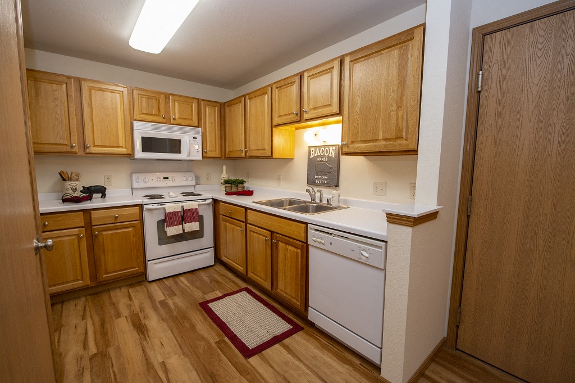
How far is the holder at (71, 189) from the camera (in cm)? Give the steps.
Endpoints: (62, 187), (81, 187)
True span ~ 19.6 cm
Apparent span = 81 - 62 = 19 px
Focal length ~ 260 px
Distance = focal length * true span / apparent span = 260 * 19.6 / 19 = 268.2 cm
